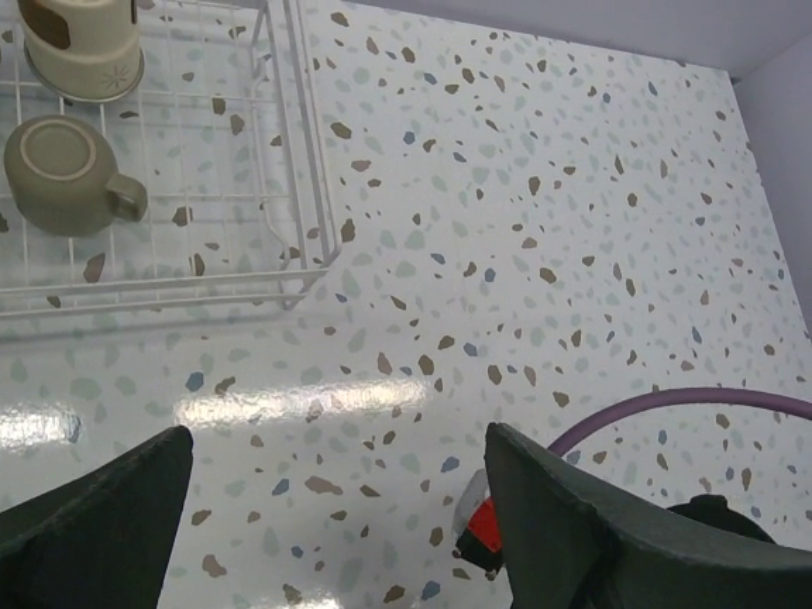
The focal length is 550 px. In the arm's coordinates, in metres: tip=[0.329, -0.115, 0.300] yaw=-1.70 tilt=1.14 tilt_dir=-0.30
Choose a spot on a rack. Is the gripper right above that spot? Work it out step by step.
Rack: pixel (217, 127)
Going straight down, the gripper lands at: (222, 473)
Error right in the picture ~ -0.024 m
Error up in the picture ~ 0.289 m
Picture right, in the arm's axes = (cos(yaw), sin(yaw)) = (cos(-1.70), sin(-1.70)) = (-0.129, -0.992)
Picture up, in the arm's axes = (-sin(yaw), cos(yaw)) = (0.992, -0.129)
Move = error right * picture right + error up * picture up = -0.024 * (-0.129, -0.992) + 0.289 * (0.992, -0.129) = (0.290, -0.013) m
Goal = tip + move = (0.329, -0.115) + (0.290, -0.013) = (0.619, -0.128) m
Distance to move = sqrt(0.290**2 + (-0.013)**2) = 0.290 m
Lined up (within 0.02 m)? 0.290 >= 0.02, so no
